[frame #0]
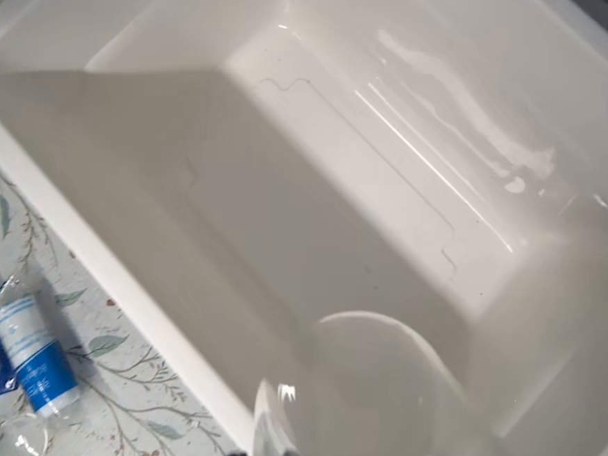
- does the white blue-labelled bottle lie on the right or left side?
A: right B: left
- B: left
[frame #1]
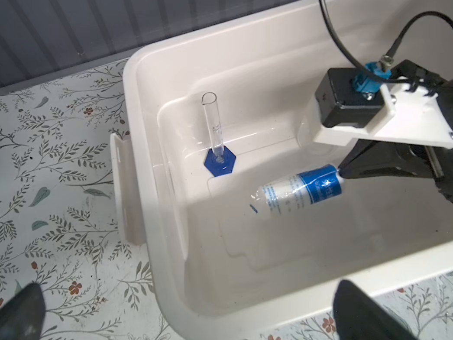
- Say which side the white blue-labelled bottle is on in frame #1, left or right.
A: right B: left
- A: right
